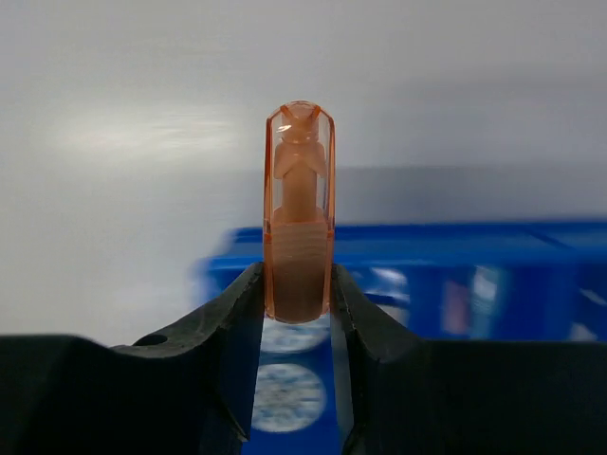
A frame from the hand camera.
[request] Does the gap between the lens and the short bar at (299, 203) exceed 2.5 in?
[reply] yes
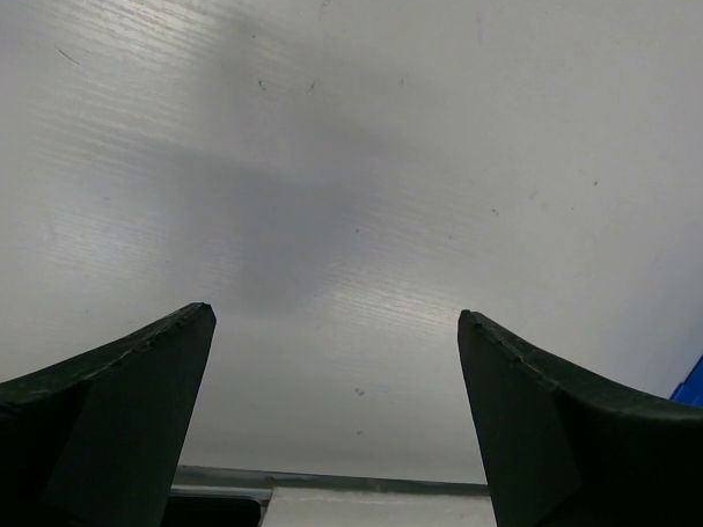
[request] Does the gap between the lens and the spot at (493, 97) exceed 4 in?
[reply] yes
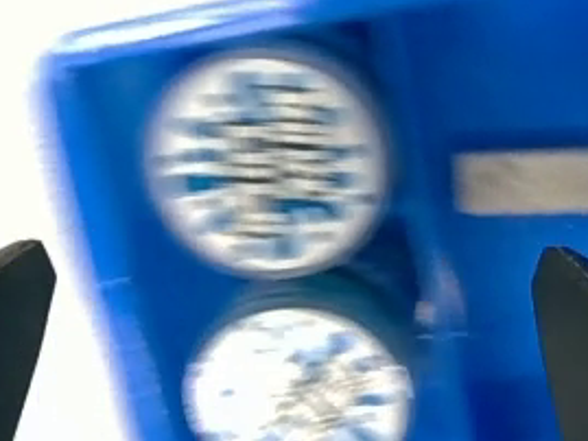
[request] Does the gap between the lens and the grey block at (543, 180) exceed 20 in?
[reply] no
